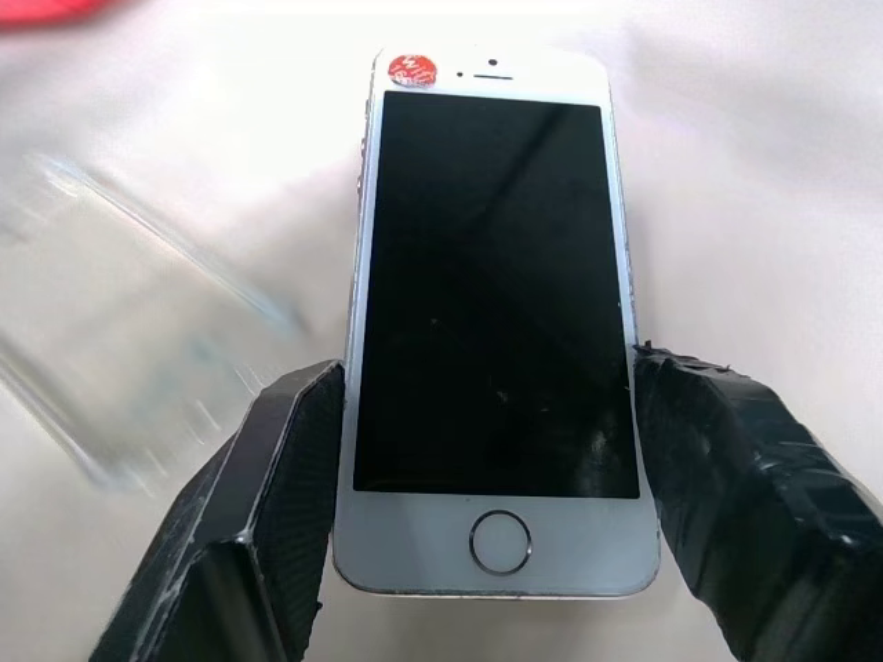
(1) Tell me if the white smartphone at column 494, row 482 would slide into a 4 cm opening without touching the sides. Yes or no?
Solution: no
(2) For this image, determine the depth of the small round red sticker at column 409, row 69. Report lengths in cm. Tell me briefly.
Solution: Somewhere near 12.9 cm.
